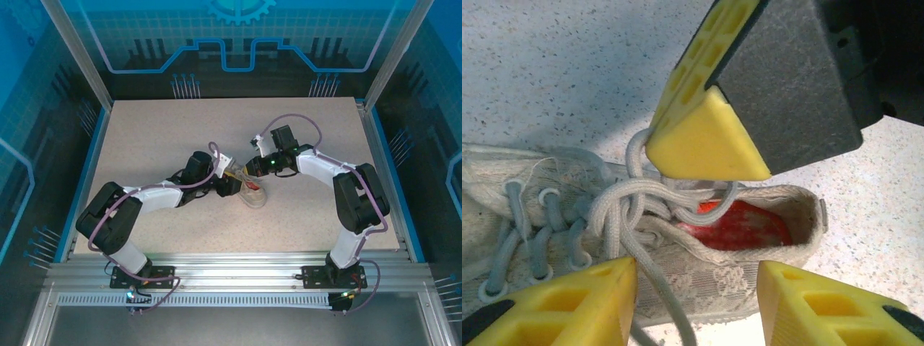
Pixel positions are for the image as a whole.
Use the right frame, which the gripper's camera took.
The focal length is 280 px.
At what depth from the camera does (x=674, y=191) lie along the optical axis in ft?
0.35

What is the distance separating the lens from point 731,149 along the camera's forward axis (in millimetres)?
82

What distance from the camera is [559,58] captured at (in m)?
0.22

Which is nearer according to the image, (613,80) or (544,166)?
(544,166)

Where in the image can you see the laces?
(617, 209)

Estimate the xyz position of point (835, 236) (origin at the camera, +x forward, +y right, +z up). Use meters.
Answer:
(0.259, 0.133, -0.060)

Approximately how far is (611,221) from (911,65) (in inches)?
3.99

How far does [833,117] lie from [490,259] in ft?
0.42

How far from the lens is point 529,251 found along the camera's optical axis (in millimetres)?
108

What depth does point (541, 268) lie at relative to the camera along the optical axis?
0.10 meters

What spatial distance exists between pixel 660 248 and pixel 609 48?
0.19 metres

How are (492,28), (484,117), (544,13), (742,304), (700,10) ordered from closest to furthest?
1. (742,304)
2. (484,117)
3. (492,28)
4. (544,13)
5. (700,10)

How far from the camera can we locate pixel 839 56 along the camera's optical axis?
0.08 meters

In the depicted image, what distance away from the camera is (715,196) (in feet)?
0.45

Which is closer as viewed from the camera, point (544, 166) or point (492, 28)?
point (544, 166)

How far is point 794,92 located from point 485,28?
0.23 meters

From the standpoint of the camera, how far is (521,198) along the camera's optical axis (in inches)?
4.72

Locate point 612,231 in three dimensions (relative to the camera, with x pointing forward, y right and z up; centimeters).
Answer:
(9.4, -2.7, -2.0)
